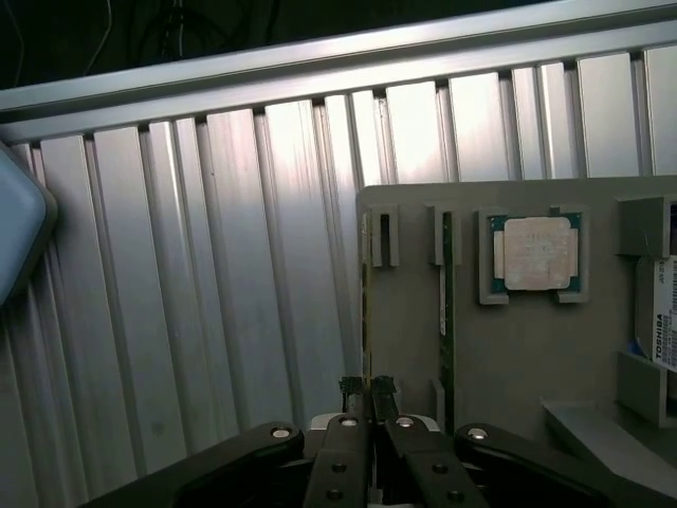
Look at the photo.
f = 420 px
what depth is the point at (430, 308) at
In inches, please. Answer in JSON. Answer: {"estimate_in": 10.4}
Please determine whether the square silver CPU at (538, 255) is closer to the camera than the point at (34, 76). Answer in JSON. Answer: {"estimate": true}
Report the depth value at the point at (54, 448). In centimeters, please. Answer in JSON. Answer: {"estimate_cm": 30.1}
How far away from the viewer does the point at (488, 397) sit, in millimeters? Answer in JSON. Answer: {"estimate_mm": 266}
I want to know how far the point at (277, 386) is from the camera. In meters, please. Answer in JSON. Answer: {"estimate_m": 0.285}
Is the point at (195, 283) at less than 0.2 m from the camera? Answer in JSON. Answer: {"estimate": false}
